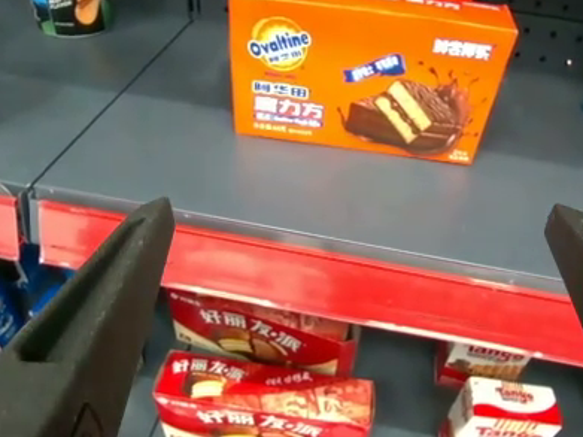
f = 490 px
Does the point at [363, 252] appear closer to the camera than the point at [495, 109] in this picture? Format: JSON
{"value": true}
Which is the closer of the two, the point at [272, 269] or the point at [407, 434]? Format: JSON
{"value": "point at [272, 269]"}
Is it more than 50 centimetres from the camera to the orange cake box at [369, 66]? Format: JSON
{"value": false}
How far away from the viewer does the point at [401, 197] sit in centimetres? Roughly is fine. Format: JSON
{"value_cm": 32}
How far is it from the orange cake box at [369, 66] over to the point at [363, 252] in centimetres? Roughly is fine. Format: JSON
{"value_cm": 12}
